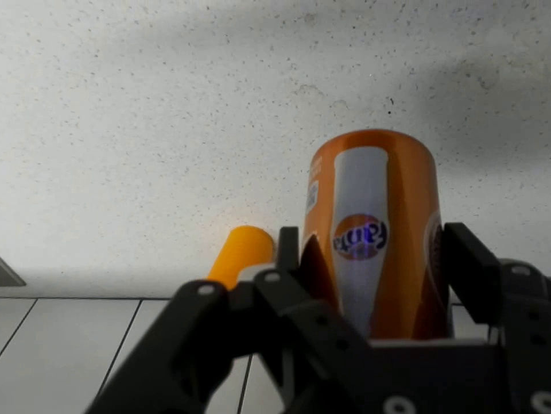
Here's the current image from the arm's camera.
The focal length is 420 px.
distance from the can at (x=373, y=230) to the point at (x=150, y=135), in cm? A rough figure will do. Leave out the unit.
34
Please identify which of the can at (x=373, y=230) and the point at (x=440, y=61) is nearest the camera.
can at (x=373, y=230)
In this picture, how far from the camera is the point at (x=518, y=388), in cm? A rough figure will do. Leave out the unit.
7
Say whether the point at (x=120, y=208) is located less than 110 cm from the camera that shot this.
Yep
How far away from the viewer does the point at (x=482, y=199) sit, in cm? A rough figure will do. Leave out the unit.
40
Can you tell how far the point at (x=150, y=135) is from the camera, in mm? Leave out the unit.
422
